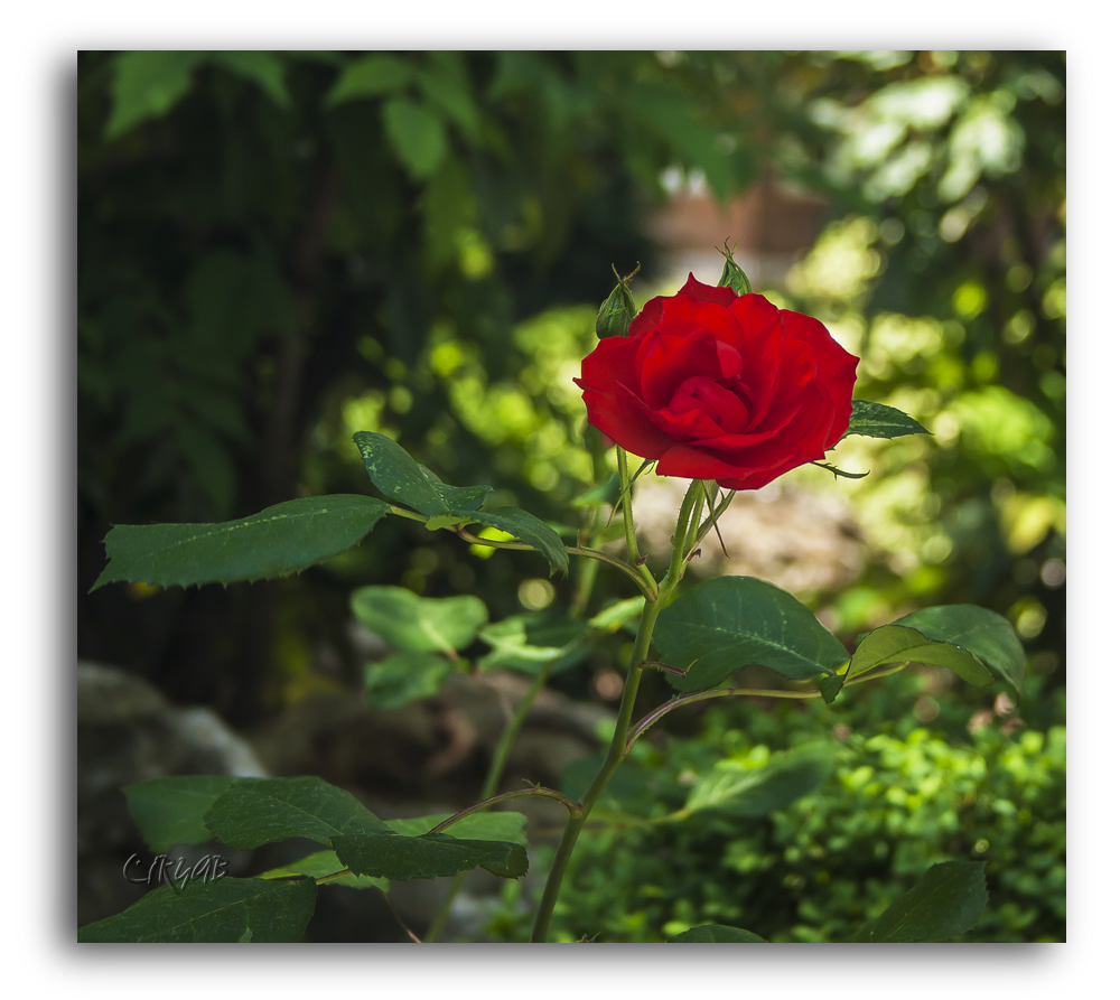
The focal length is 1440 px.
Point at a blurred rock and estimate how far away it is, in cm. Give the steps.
Position in the image: (759, 535)
Edges: (634, 513), (865, 553)
Size in pixels = √((865 - 634)² + (553 - 513)²) = 234 px
True size ≈ 30.9 cm
Distance = focal length × true size / size in pixels = 1440 × 30.9 / 234 = 190.2 cm
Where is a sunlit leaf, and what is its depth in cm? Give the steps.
Position in the image: (743, 633)
Edges: (655, 628), (841, 644)
Size in pixels = √((841 - 655)² + (644 - 628)²) = 187 px
True size ≈ 5.7 cm
Distance = focal length × true size / size in pixels = 1440 × 5.7 / 187 = 43.9 cm
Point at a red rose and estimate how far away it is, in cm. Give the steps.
Position in the image: (721, 386)
Edges: (576, 380), (849, 395)
Size in pixels = √((849 - 576)² + (395 - 380)²) = 273 px
True size ≈ 7.3 cm
Distance = focal length × true size / size in pixels = 1440 × 7.3 / 273 = 38.5 cm
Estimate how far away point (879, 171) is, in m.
1.270
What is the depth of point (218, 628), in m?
1.013
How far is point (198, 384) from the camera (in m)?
0.876
